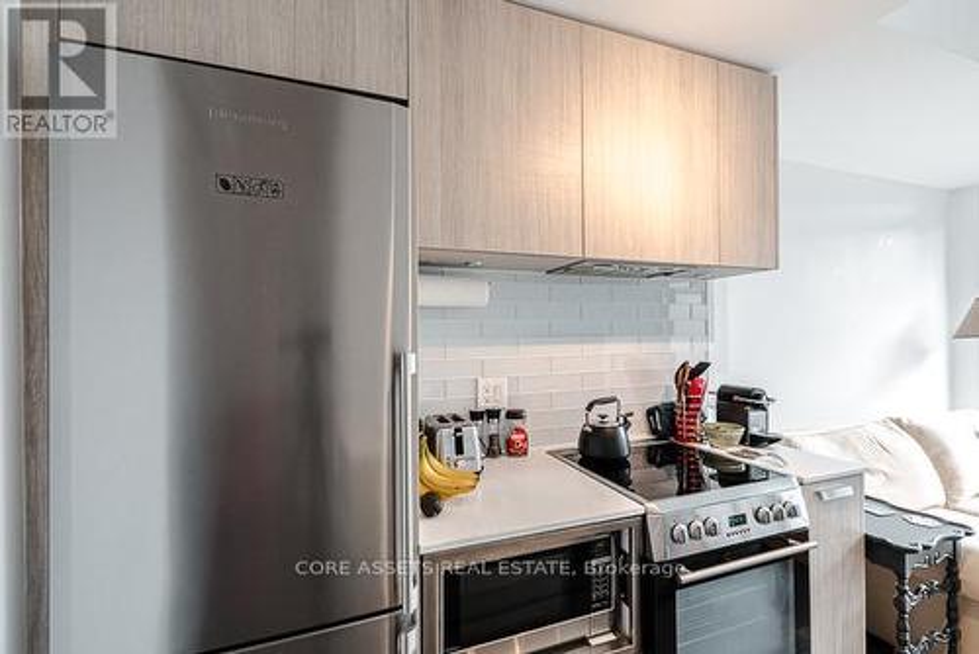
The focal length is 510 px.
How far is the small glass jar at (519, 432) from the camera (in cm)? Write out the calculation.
Endpoints: (517, 408), (517, 456)
Real size ≈ 17.7 cm
Size in the image = 456 - 408 = 48 px
Distance from the camera = focal length × real size / size in the image = 510 × 17.7 / 48 = 188.1 cm
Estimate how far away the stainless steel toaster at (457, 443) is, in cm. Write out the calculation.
Endpoints: (428, 443), (482, 443)
Real size ≈ 15.6 cm
Size in the image = 482 - 428 = 54 px
Distance from the camera = focal length × real size / size in the image = 510 × 15.6 / 54 = 147.3 cm
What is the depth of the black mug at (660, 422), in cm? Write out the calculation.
Endpoints: (662, 402), (661, 439)
Real size ≈ 15.6 cm
Size in the image = √((662 - 661)² + (439 - 402)²) = 37 px
Distance from the camera = focal length × real size / size in the image = 510 × 15.6 / 37 = 215.0 cm
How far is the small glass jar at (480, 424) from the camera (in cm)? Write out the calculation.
Endpoints: (480, 409), (483, 455)
Real size ≈ 16.7 cm
Size in the image = √((483 - 480)² + (455 - 409)²) = 46 px
Distance from the camera = focal length × real size / size in the image = 510 × 16.7 / 46 = 185.2 cm
